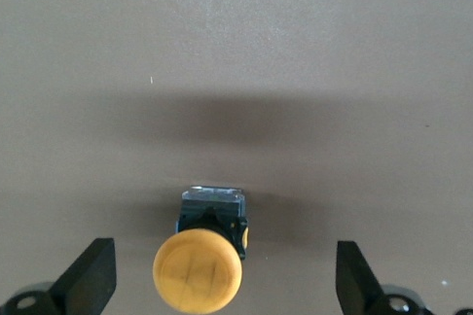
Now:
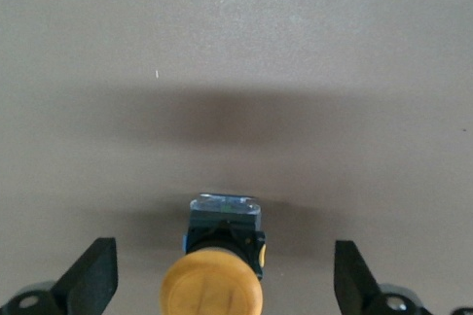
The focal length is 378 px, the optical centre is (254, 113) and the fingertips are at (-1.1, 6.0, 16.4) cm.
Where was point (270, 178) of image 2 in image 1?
[254, 172]
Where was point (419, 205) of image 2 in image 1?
[391, 194]
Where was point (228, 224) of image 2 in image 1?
[214, 210]
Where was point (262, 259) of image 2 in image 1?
[245, 240]
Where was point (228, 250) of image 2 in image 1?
[212, 230]
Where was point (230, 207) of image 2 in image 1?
[217, 197]
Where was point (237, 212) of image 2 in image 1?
[224, 201]
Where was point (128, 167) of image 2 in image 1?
[127, 163]
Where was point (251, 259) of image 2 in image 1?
[235, 240]
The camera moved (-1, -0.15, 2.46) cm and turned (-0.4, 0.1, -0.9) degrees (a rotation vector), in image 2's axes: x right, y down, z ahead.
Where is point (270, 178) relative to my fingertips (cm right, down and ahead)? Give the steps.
Same point in image 1: (254, 172)
Lens distortion: small
Without the rotation = (254, 172) rotated by (0.4, -0.1, 0.9) degrees = (252, 169)
Shift in x = 252 - 270 = -18 px
Pixels from centre = 252 - 254 = -2 px
Depth = (focal length * move right - pixels from centre * move ahead) / shift = (378 * (-1) - (-2) * 2.46) / (-18) = (-378 - (-4.92)) / (-18) = -373.08 / (-18) = 20.7 cm
Right of the camera = (x - centre x) * depth / focal length = (270 - 254) * 20.7 / 378 = 0.9 cm
Down from the camera = (y - centre y) * depth / focal length = (178 - 113) * 20.7 / 378 = 3.6 cm
From the fingertips = (right, down, depth) - fingertips = (0.9, 3.6, 20.7) - (-1.1, 6.0, 16.4) = (2.0, -2.4, 4.3) cm
Would closing now pinch that exact spot? no
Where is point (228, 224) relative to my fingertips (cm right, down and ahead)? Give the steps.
Same point in image 1: (214, 210)
Lens distortion: small
Without the rotation = (214, 210) rotated by (0.4, -0.1, 0.9) degrees = (212, 207)
Shift in y = 207 - 224 = -17 px
Pixels from centre = 207 - 113 = 94 px
Depth = (focal length * move down - pixels from centre * move ahead) / shift = (378 * (-0.15) - 94 * 2.46) / (-17) = (-56.7 - 231.24) / (-17) = -287.94 / (-17) = 16.9 cm
Right of the camera = (x - centre x) * depth / focal length = (228 - 254) * 16.9 / 378 = -1.2 cm
Down from the camera = (y - centre y) * depth / focal length = (224 - 113) * 16.9 / 378 = 5.0 cm
From the fingertips = (right, down, depth) - fingertips = (-1.2, 5.0, 16.9) - (-1.1, 6.0, 16.4) = (-0.1, -1.0, 0.5) cm
Would closing now pinch that exact spot? maybe
